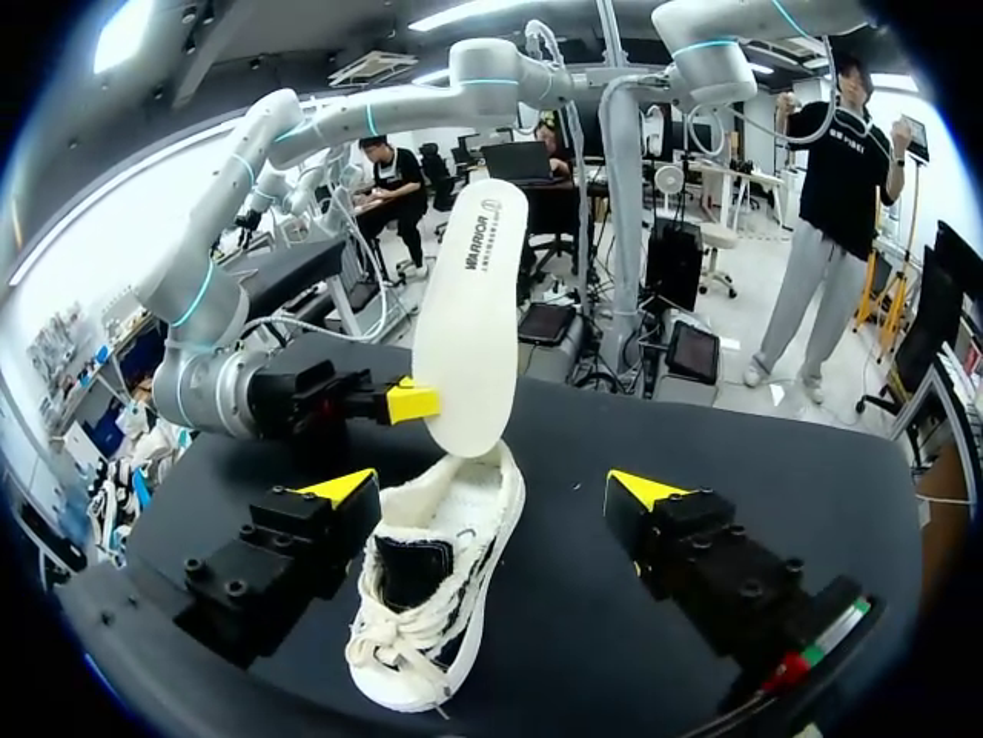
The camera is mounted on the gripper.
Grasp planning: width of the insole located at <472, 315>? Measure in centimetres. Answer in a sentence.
The real width of the insole located at <472, 315> is roughly 7.6 centimetres.
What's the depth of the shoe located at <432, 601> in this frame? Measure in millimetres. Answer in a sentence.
The camera sees the shoe located at <432, 601> at a depth of 151 millimetres.
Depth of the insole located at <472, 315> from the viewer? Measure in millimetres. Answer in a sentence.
The insole located at <472, 315> sits 242 millimetres from the camera.
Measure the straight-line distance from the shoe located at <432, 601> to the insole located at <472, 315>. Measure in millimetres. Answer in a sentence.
Measured point to point, the shoe located at <432, 601> and the insole located at <472, 315> are 199 millimetres apart.
